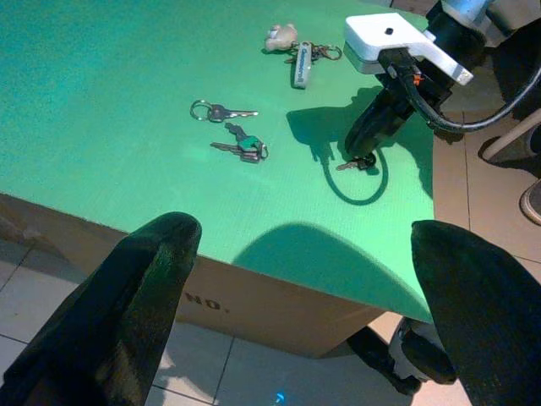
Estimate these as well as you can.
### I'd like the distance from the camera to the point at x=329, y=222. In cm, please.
30.4 centimeters.

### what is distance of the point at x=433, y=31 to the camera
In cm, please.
25.7 centimeters.

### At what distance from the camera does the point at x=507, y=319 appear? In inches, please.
2.5 inches.

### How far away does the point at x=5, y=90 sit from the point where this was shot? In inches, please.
13.1 inches.

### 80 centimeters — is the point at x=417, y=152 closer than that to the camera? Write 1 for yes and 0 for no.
1

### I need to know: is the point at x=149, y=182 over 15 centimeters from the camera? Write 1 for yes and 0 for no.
1

